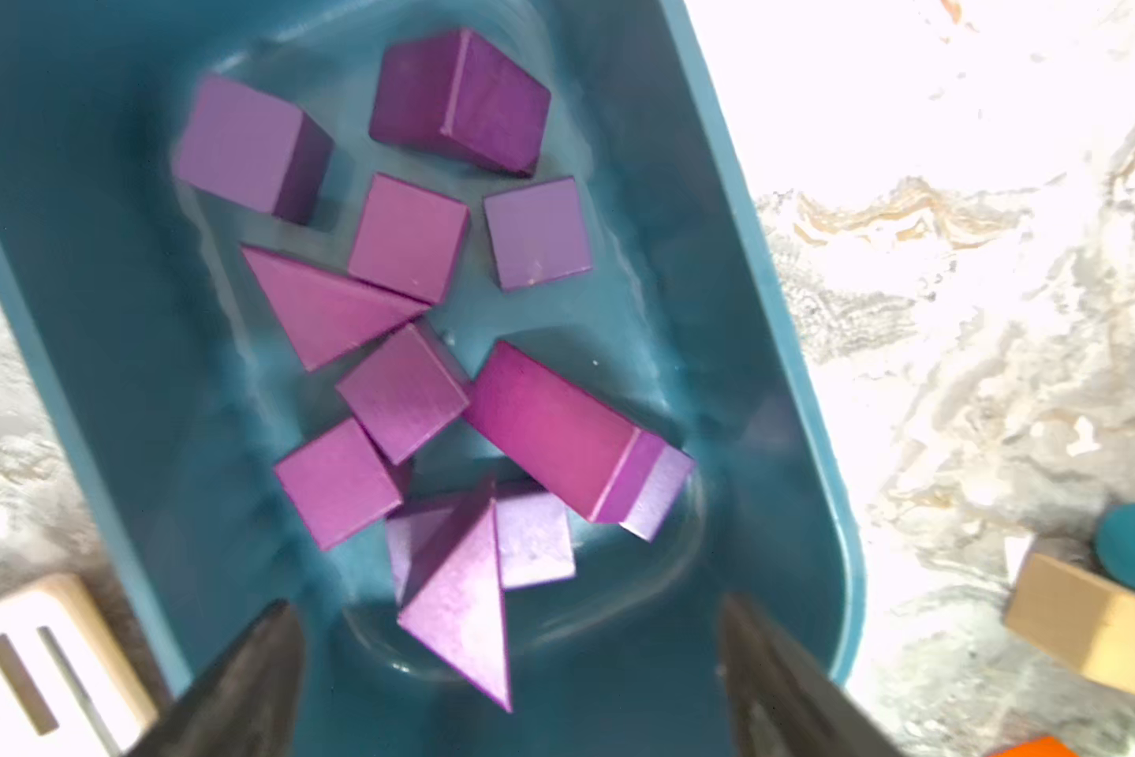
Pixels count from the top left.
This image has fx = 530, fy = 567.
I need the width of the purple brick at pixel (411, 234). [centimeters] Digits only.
2.9
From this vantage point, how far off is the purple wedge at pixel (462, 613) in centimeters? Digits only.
14.3
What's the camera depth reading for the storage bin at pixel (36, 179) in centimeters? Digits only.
12.8
